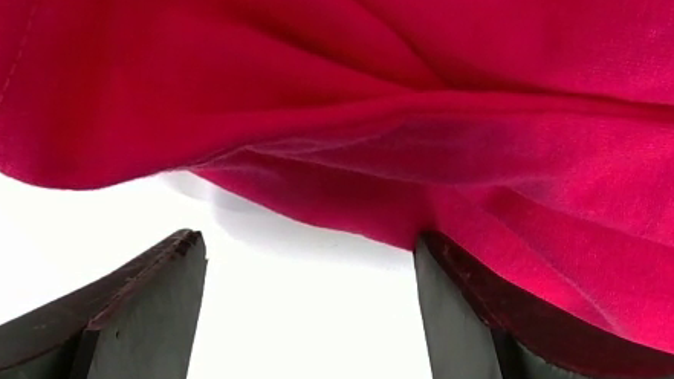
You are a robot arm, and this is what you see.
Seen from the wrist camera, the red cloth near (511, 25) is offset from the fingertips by 38 millimetres right.
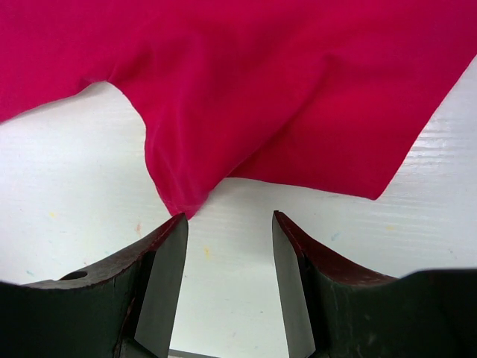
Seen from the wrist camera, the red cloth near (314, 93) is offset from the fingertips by 43 millimetres right.
